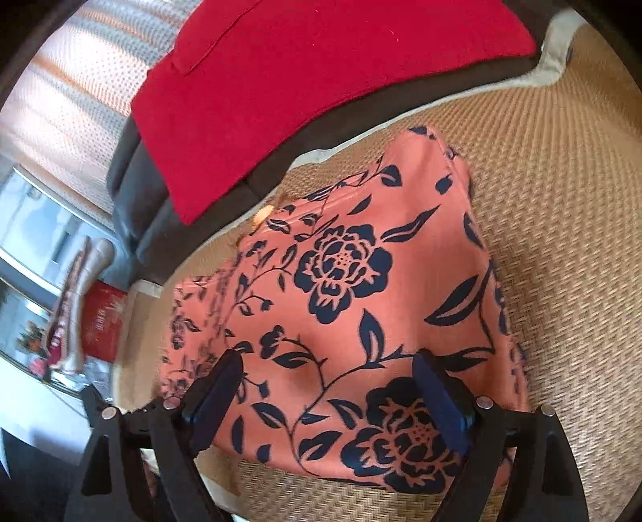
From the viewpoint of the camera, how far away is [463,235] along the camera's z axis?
11.6 centimetres

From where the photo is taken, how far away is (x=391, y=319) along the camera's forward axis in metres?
0.12

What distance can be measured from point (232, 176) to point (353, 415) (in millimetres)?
432

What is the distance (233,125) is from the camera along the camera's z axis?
343mm

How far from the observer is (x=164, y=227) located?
556mm

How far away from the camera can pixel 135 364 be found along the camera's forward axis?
58.3cm

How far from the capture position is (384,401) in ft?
0.35

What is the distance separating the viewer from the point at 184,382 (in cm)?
26.0

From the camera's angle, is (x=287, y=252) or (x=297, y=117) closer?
(x=287, y=252)

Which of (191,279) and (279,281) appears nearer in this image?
(279,281)

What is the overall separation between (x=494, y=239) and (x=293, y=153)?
316mm

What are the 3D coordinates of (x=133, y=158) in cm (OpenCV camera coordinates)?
(-54.3, -34.2, 48.0)

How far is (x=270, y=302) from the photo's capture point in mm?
181

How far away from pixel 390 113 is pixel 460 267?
0.841ft

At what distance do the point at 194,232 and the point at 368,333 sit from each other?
0.55m

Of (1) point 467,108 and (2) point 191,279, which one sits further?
(2) point 191,279

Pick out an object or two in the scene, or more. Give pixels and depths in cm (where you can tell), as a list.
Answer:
- woven straw mat (562, 241)
- red cushion (305, 80): 26.6 cm

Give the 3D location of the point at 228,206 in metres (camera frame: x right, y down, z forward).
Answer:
(-0.191, -0.147, 0.457)
